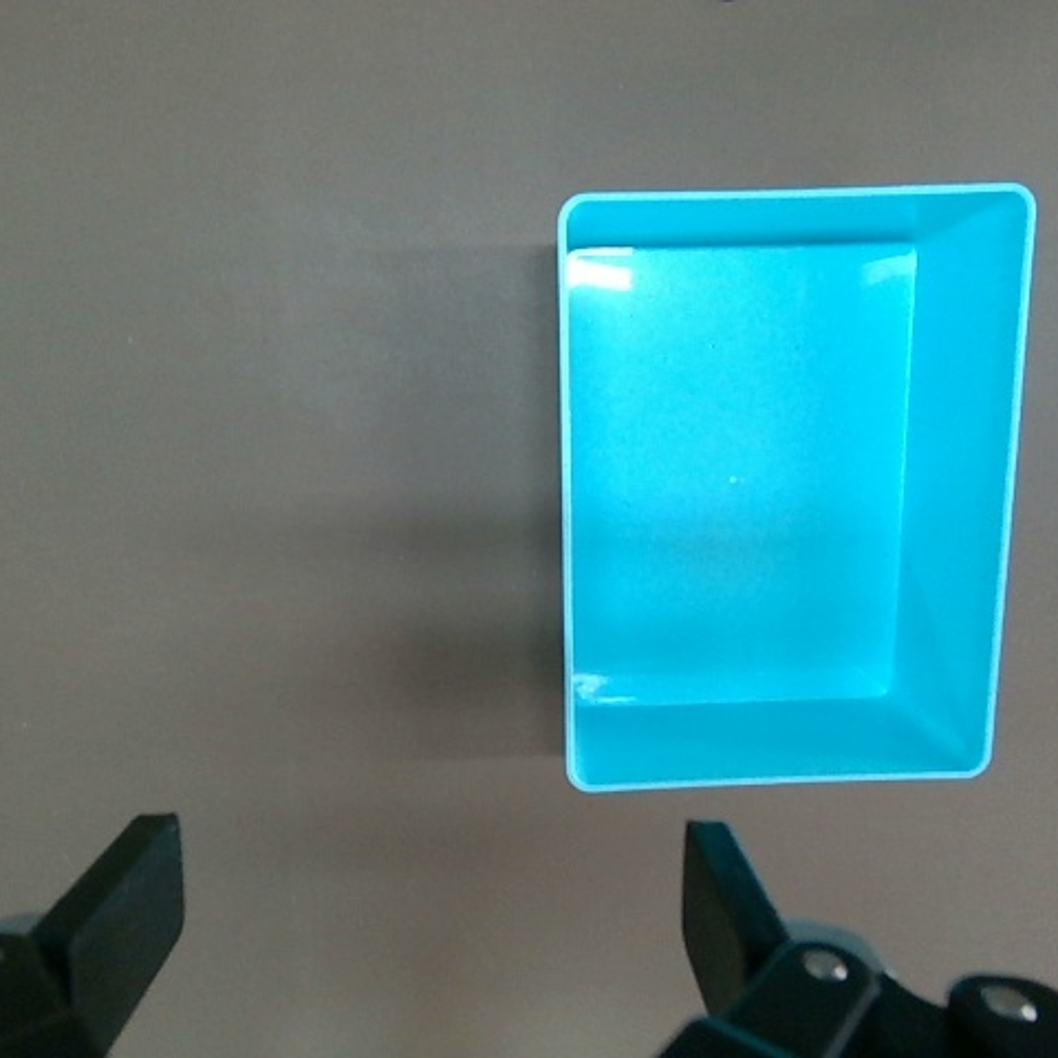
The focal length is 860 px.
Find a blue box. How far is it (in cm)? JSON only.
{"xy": [792, 362], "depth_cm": 53.5}
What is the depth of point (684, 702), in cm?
57.2
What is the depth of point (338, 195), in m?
0.52
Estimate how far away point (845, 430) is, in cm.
54.3
